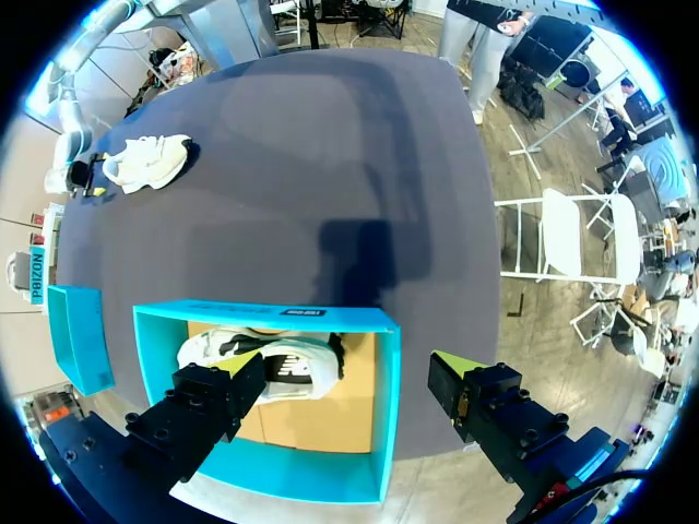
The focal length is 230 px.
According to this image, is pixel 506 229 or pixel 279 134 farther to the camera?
pixel 506 229

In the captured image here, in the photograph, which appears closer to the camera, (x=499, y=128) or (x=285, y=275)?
(x=285, y=275)

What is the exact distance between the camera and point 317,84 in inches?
15.47

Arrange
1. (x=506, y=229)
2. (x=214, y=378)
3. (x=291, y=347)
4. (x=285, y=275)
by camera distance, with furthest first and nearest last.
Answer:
1. (x=506, y=229)
2. (x=285, y=275)
3. (x=291, y=347)
4. (x=214, y=378)

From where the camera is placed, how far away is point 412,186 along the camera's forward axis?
376 mm

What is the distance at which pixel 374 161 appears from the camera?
1.245 ft

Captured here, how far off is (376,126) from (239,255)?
351 mm

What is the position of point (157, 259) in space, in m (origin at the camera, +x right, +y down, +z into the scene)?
(-0.409, -0.018, 0.373)

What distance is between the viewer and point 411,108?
38.7 centimetres

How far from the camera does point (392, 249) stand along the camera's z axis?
37.0cm

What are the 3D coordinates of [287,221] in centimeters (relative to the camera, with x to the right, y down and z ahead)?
(-10.1, -7.8, 37.4)

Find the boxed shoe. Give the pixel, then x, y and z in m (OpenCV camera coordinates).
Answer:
[299, 366], at (-0.070, 0.143, 0.309)

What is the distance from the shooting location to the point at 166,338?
0.294m

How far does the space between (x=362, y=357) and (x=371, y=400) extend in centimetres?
8.4

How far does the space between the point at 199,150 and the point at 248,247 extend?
27.7cm

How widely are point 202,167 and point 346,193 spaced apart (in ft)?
1.037

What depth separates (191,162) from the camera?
38.5 cm

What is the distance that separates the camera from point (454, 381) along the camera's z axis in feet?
0.258
